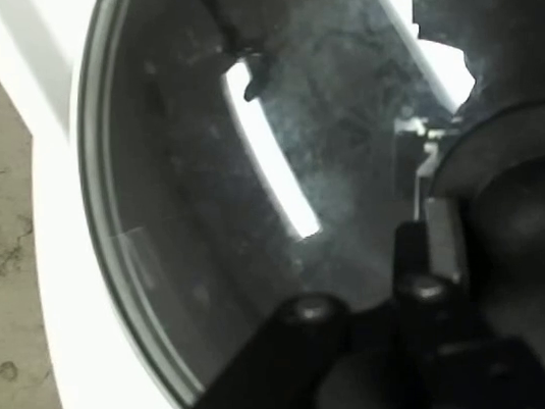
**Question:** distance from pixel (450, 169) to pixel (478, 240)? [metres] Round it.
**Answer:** Approximately 0.02 m.

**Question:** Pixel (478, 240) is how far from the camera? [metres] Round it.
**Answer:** Looks like 0.15 m.

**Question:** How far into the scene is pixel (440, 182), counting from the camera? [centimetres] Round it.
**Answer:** Pixel (440, 182) sits about 17 cm away.

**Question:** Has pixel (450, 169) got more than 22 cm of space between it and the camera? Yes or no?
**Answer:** no

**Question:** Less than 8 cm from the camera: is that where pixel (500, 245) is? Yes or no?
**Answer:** no

